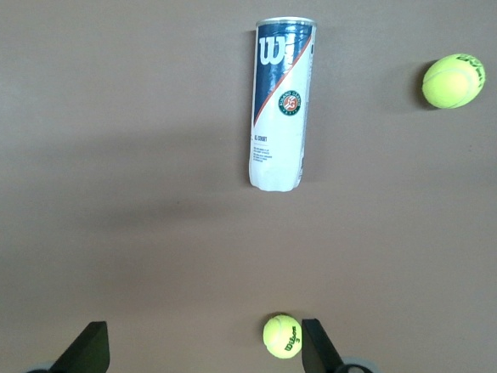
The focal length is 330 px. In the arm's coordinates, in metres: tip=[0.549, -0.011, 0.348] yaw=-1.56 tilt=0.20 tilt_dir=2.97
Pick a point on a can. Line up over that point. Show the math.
Can: pixel (285, 38)
Spot straight below the gripper: (226, 172)
Offset right in the picture ≈ 0.072 m
Offset up in the picture ≈ 0.175 m
Picture right, in the arm's axes = (cos(yaw), sin(yaw)) = (cos(-1.56), sin(-1.56)) = (0.011, -1.000)
Picture up, in the arm's axes = (-sin(yaw), cos(yaw)) = (1.000, 0.011)
Move = offset right · picture right + offset up · picture up = 0.072 · (0.011, -1.000) + 0.175 · (1.000, 0.011) = (0.176, -0.070) m
Target = tip + move = (0.549, -0.011) + (0.176, -0.070) = (0.725, -0.081) m
Length of the move = √(0.176² + (-0.070)²) = 0.189 m
Lined up already (within 0.02 m)? 0.189 ≥ 0.02, so no
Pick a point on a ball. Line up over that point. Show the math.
Ball: pixel (454, 80)
Spot straight below the gripper: (226, 172)
Offset right in the picture ≈ 0.288 m
Offset up in the picture ≈ 0.130 m
Picture right, in the arm's axes = (cos(yaw), sin(yaw)) = (cos(-1.56), sin(-1.56)) = (0.011, -1.000)
Picture up, in the arm's axes = (-sin(yaw), cos(yaw)) = (1.000, 0.011)
Move = offset right · picture right + offset up · picture up = 0.288 · (0.011, -1.000) + 0.130 · (1.000, 0.011) = (0.133, -0.287) m
Target = tip + move = (0.549, -0.011) + (0.133, -0.287) = (0.682, -0.298) m
Length of the move = √(0.133² + (-0.287)²) = 0.316 m
Lined up already (within 0.02 m)? 0.316 ≥ 0.02, so no
